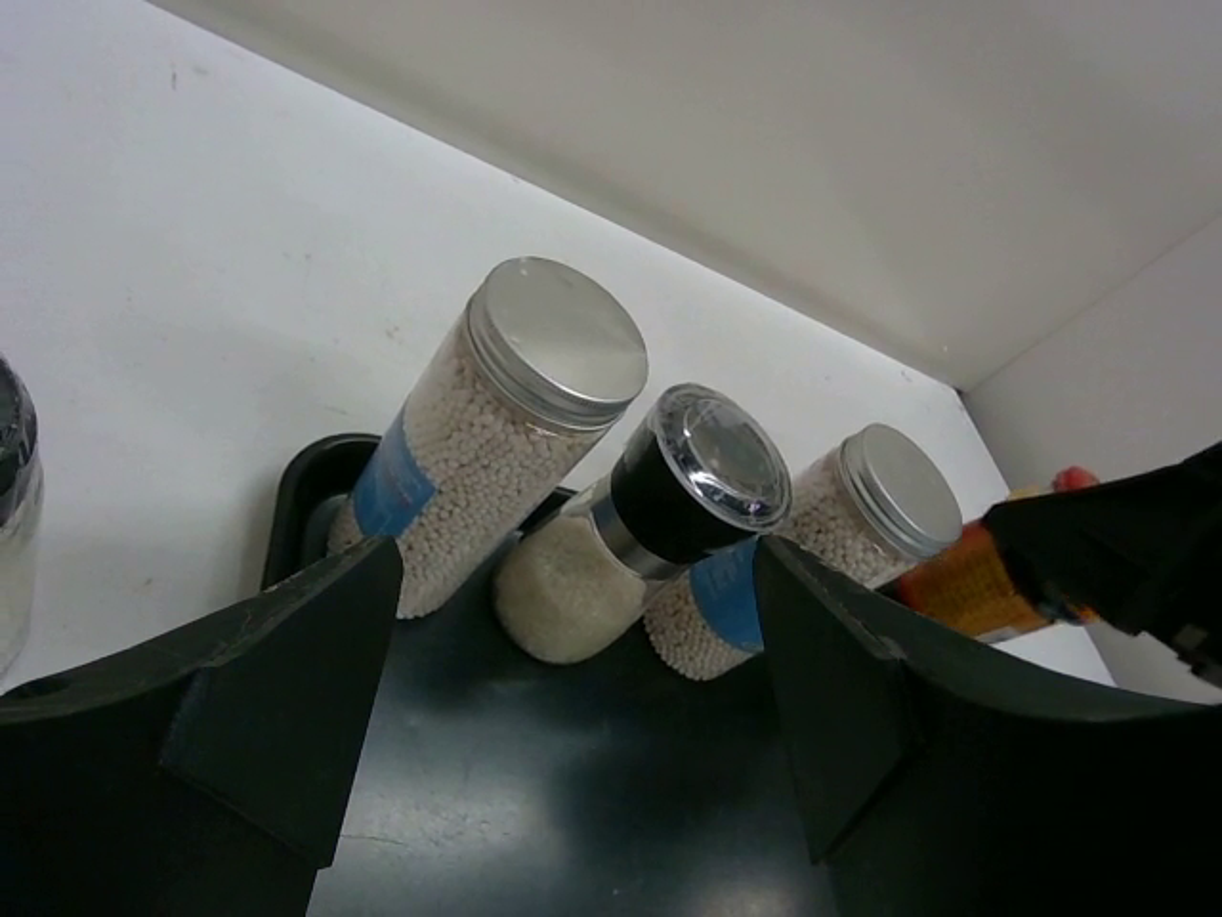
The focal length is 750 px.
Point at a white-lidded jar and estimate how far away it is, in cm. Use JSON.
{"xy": [541, 363], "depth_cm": 20.5}
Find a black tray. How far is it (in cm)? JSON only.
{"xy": [608, 784], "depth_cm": 31.5}
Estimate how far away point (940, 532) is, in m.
0.287
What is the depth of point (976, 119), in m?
0.605
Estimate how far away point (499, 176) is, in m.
0.548
